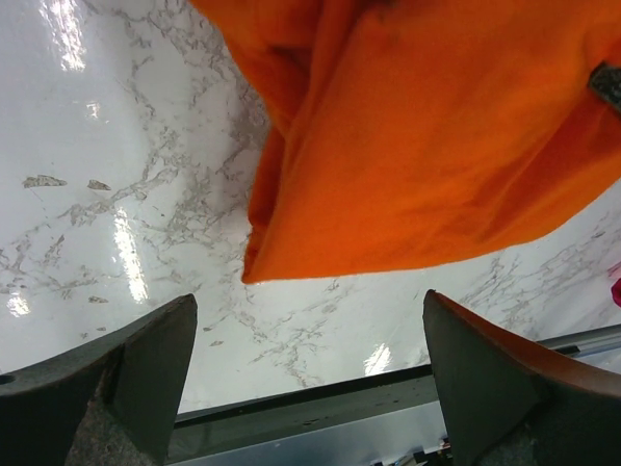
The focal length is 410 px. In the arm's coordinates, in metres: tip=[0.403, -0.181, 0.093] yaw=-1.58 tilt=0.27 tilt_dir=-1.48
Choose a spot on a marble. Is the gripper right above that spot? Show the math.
Marble: pixel (121, 125)
Spot straight below the gripper: (280, 218)
Gap right in the image ≈ -0.055 m
Gap up in the image ≈ 0.035 m
Image right, in the arm's axes = (cos(yaw), sin(yaw)) = (cos(-1.58), sin(-1.58)) = (-0.009, -1.000)
Image up, in the arm's axes = (-sin(yaw), cos(yaw)) = (1.000, -0.009)
Move = gap right × image right + gap up × image up = -0.055 × (-0.009, -1.000) + 0.035 × (1.000, -0.009) = (0.035, 0.055) m
Goal = tip + move = (0.403, -0.181) + (0.035, 0.055) = (0.438, -0.126) m
Distance to move = √(0.035² + 0.055²) = 0.065 m
Lined up (within 0.02 m)? 0.065 ≥ 0.02, so no
